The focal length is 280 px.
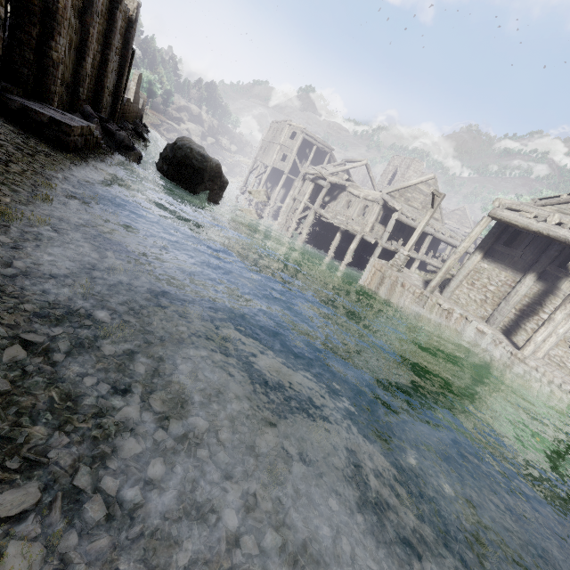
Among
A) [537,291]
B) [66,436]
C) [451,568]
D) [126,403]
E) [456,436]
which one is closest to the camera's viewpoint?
[66,436]

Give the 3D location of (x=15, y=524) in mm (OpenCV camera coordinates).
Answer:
(-1780, 1580, 1883)

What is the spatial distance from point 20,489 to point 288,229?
23.7 m

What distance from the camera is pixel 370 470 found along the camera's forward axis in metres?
4.28

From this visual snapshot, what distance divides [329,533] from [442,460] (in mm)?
3482

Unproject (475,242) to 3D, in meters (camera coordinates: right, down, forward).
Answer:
(29.36, -6.53, 44.00)

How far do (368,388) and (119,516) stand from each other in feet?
18.0

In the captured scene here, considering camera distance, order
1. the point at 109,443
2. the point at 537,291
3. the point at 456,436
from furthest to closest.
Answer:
1. the point at 537,291
2. the point at 456,436
3. the point at 109,443

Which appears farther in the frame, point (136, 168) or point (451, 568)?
point (136, 168)

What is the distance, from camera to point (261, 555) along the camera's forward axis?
8.43ft

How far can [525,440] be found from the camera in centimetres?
782

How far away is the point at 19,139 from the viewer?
8984 mm

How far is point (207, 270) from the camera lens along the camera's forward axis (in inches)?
337

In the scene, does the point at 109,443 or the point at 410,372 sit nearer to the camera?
the point at 109,443

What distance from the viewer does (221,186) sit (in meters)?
23.9

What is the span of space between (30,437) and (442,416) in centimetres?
786

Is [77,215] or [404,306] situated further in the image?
[404,306]

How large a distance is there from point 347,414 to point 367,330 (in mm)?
5400

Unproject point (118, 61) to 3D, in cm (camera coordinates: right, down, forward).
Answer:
(-1321, -1782, 2267)

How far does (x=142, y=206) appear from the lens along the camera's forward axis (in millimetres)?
11141

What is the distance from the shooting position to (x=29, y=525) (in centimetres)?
188

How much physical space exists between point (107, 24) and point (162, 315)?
23.8m

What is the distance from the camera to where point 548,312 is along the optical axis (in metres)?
13.0
